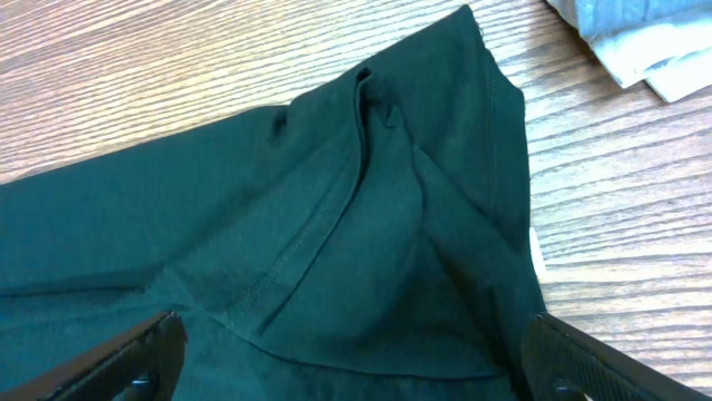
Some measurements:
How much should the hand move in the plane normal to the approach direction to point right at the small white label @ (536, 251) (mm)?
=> 101 mm to the right, 37 mm down
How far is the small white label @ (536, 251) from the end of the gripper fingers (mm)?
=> approximately 145 mm
